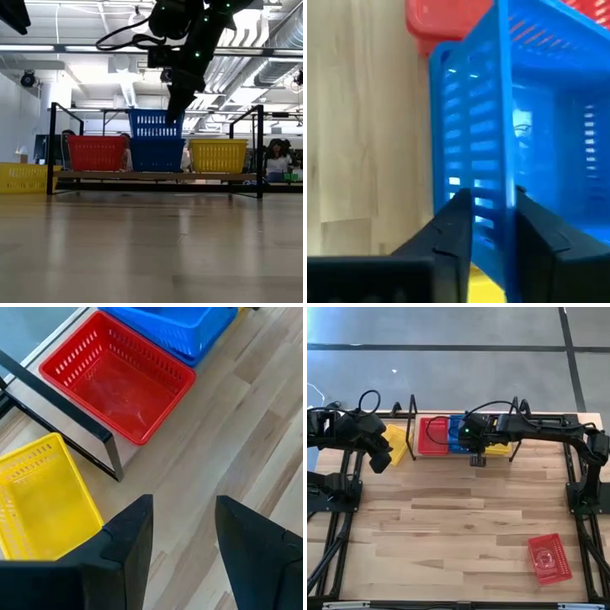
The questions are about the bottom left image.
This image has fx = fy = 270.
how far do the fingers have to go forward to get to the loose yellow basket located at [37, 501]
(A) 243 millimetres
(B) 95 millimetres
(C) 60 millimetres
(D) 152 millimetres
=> (A)
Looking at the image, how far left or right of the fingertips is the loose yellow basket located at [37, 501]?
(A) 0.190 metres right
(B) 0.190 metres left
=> (B)
